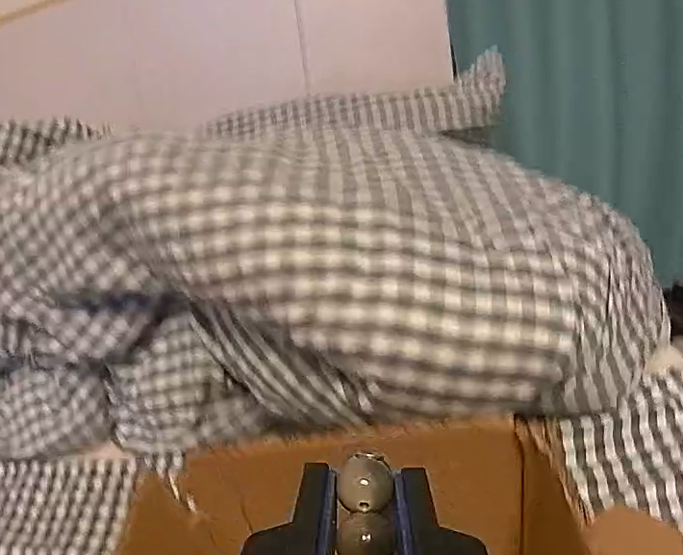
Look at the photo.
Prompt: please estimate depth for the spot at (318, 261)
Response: 39 cm.

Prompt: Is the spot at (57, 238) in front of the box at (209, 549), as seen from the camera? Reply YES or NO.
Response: NO.

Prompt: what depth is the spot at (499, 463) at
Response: 34 cm.

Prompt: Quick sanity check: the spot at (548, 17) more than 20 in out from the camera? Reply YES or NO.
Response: YES.

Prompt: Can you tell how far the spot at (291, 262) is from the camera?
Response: 39 cm.

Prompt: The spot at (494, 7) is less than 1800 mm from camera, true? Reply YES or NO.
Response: YES.

